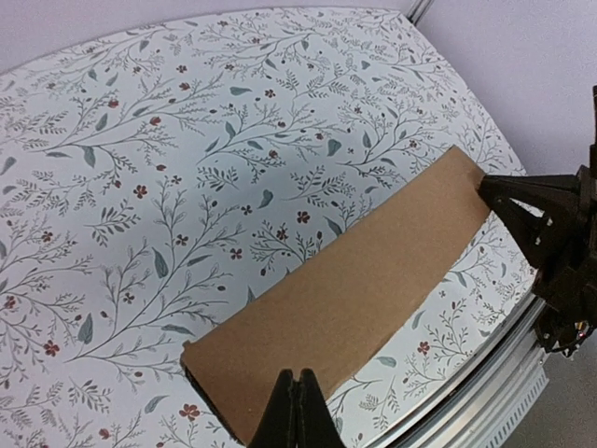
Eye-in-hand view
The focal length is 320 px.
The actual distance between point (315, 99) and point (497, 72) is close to 19 inches.
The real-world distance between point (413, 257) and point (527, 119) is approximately 26 inches.
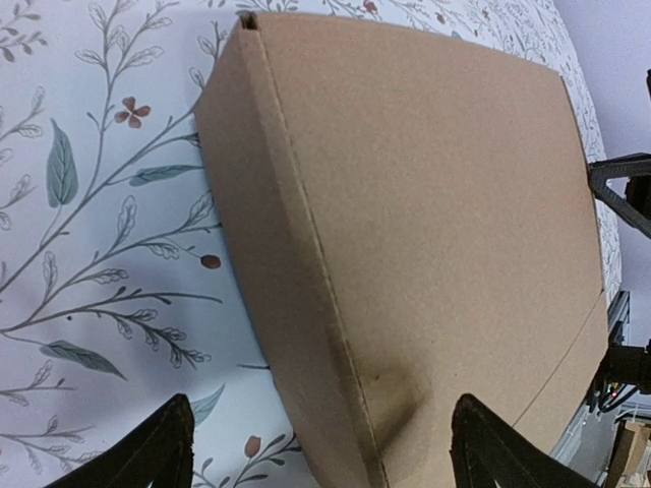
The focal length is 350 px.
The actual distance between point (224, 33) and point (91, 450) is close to 8 inches.
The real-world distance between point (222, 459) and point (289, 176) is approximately 5 inches.
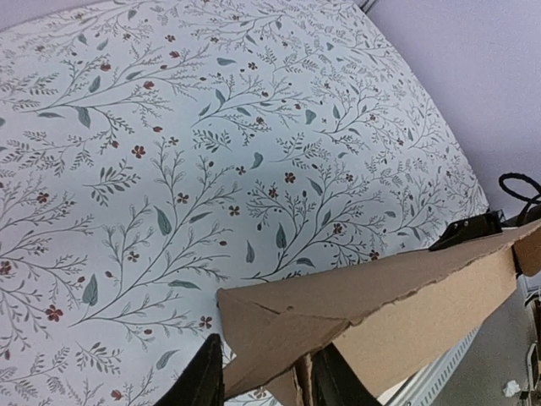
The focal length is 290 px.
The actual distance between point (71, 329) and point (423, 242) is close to 21 inches.
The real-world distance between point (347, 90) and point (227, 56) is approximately 9 inches.
